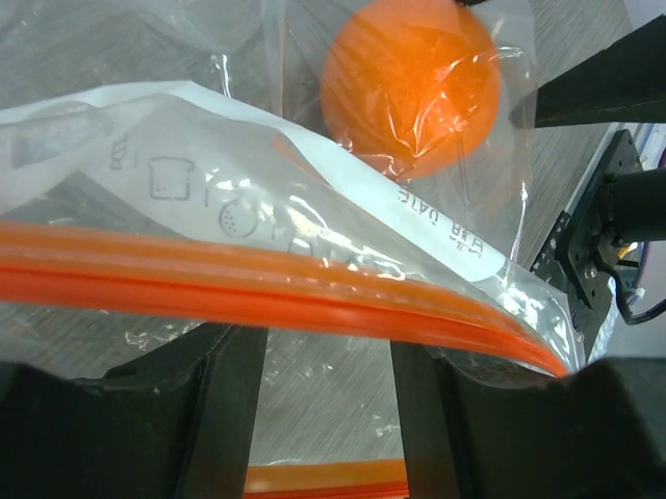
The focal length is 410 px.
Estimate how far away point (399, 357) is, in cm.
12.3
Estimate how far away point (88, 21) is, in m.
0.14
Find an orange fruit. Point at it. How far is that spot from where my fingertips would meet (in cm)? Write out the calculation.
Where the fingertips would meet: pixel (327, 297), depth: about 14.9 cm
Orange fruit: pixel (412, 77), depth: about 15.3 cm
Forward = object depth - fingertip depth = 15.3 - 14.9 = 0.4 cm
Right of the fingertips: about 3.2 cm
Down from the fingertips: about -8.3 cm
Total distance = sqrt(forward^2 + right^2 + down^2) = sqrt(0.4^2 + 3.2^2 + (-8.3)^2) = 8.9 cm
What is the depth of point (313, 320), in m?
0.08
